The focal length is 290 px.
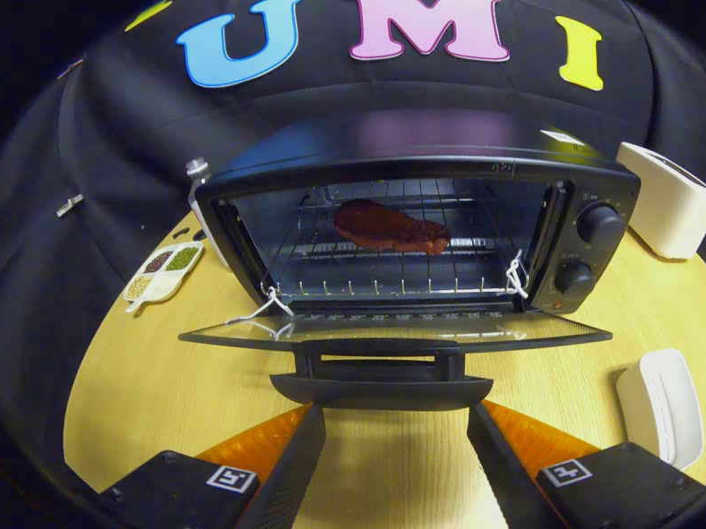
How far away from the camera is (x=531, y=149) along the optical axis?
0.511 feet

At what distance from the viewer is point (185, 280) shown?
424mm

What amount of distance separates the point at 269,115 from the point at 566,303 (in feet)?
2.25

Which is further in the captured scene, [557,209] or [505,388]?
[505,388]

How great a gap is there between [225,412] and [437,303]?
243 millimetres

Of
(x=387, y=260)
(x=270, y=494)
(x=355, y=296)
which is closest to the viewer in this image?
(x=270, y=494)

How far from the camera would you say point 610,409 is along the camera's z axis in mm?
150

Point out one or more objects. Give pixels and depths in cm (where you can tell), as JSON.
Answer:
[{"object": "white toaster", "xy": [667, 200]}, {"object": "seasoning dish", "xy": [163, 274], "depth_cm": 42.9}, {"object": "food", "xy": [391, 226]}]

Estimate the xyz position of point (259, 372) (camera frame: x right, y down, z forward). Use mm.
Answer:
(-98, 122, 268)

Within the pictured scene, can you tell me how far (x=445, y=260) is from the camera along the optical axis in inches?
12.44

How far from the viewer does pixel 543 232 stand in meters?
0.18

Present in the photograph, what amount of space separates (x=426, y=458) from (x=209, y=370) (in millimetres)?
246

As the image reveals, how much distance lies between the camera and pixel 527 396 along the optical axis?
19.1cm

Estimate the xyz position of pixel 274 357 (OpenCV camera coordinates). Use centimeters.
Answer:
(-8.3, 10.7, 28.0)

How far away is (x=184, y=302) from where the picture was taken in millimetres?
381

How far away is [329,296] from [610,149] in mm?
873

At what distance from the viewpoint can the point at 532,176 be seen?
0.15 metres

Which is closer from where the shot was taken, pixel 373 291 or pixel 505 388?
pixel 505 388
